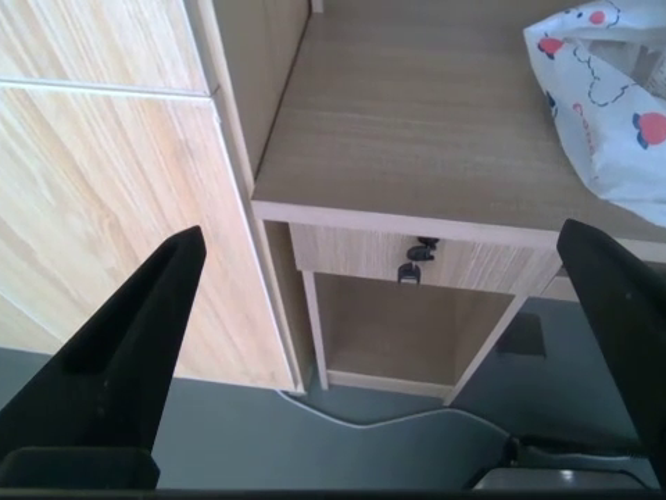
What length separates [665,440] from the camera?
0.284 ft

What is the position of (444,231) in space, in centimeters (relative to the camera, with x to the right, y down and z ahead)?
(10.4, -1.7, 43.3)

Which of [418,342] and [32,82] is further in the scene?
[418,342]

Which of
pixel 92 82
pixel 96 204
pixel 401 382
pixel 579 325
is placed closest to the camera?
pixel 92 82

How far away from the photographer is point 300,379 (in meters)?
0.935

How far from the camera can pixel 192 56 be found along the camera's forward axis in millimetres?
324

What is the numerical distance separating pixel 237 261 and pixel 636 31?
0.496 metres

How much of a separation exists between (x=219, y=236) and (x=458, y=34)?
39.6 cm

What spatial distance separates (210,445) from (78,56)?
86.8 centimetres

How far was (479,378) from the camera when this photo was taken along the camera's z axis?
1059 mm

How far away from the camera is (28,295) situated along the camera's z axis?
72.2 centimetres

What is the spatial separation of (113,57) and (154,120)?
0.057m

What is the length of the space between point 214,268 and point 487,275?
1.066 feet

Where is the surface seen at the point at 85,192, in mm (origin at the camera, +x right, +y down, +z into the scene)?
(-253, -58, 472)

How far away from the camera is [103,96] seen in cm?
36.5

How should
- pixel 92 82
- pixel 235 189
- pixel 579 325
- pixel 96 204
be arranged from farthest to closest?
pixel 579 325 > pixel 96 204 > pixel 235 189 > pixel 92 82

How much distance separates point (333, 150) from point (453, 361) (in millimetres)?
635

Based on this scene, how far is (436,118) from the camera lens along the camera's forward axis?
49.9cm

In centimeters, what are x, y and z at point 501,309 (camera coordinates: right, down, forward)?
(23.7, 8.4, 64.8)

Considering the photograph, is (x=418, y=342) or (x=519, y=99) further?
(x=418, y=342)

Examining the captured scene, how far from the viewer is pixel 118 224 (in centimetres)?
51.5

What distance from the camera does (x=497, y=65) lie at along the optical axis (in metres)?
0.553

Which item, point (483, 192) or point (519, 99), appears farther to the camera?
point (519, 99)
